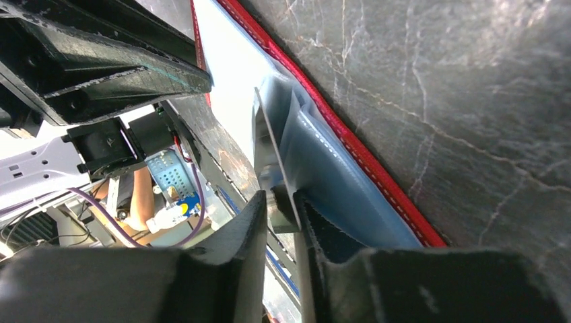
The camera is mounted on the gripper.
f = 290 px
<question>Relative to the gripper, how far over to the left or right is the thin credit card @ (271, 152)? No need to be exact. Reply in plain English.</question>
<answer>It comes to 4 mm to the left.</answer>
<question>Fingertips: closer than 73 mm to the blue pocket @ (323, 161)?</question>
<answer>Yes</answer>
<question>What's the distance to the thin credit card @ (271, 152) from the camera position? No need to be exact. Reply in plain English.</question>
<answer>The depth is 129 mm.</answer>
